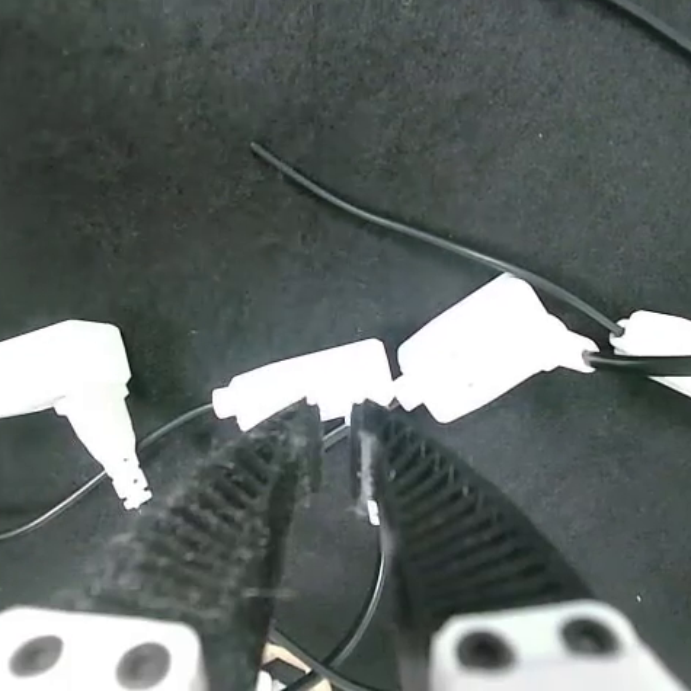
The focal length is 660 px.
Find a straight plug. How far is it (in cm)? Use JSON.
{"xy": [303, 383], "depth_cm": 21.1}
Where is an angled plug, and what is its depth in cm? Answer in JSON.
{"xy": [37, 380], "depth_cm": 19.4}
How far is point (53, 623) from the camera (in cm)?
7.7
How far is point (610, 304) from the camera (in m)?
0.228
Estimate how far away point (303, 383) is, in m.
0.211
